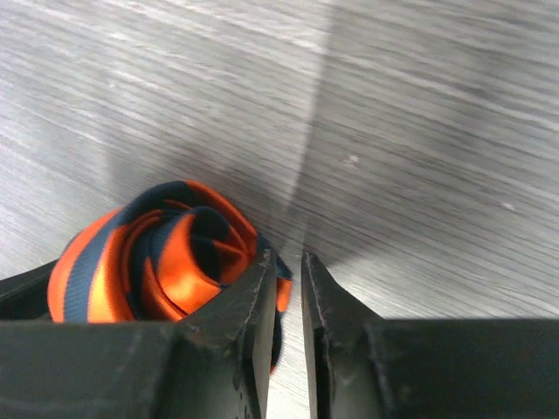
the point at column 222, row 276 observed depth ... 5.4 inches
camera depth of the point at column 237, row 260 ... 5.5 inches
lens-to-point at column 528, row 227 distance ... 3.9 inches
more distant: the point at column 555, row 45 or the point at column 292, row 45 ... the point at column 292, row 45
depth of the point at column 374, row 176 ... 4.5 inches
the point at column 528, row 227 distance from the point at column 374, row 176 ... 1.7 inches
